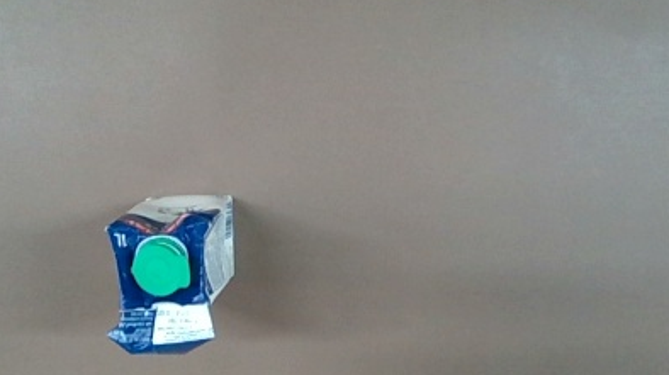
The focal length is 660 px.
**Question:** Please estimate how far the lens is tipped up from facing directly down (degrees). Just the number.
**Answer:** 7

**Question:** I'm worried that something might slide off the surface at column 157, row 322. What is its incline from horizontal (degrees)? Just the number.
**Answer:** 24

